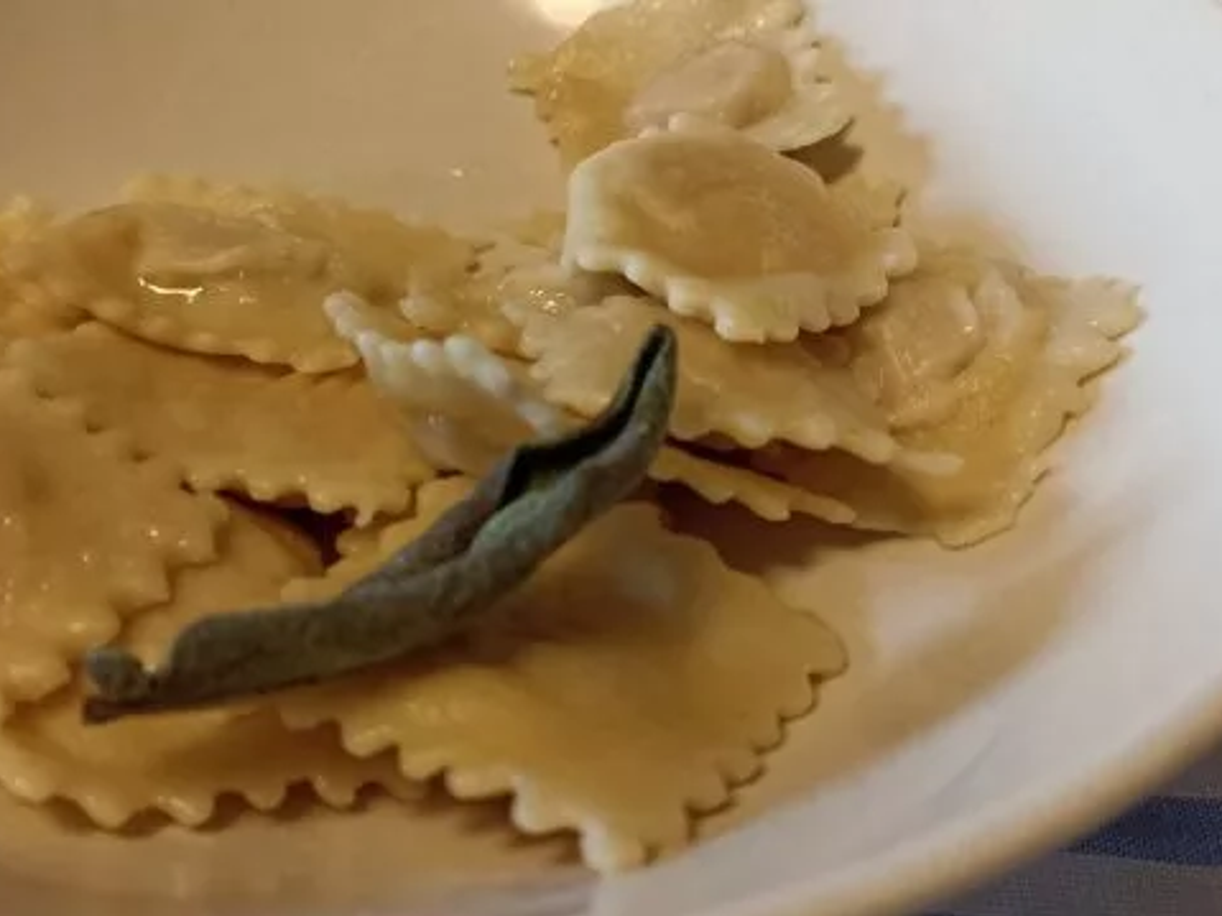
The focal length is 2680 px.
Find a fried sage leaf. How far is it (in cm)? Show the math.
Position in the image: (422, 567)
Opposite edges: (90, 720), (667, 424)
Apparent size = sqrt((667 - 90)**2 + (720 - 424)**2) = 648 px
Physical size ~ 5.5 cm
Distance from the camera = focal length * physical size / apparent size = 2680 * 5.5 / 648 = 22.7 cm
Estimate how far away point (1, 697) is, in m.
0.240
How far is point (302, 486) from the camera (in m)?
0.261
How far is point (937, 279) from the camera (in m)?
0.281
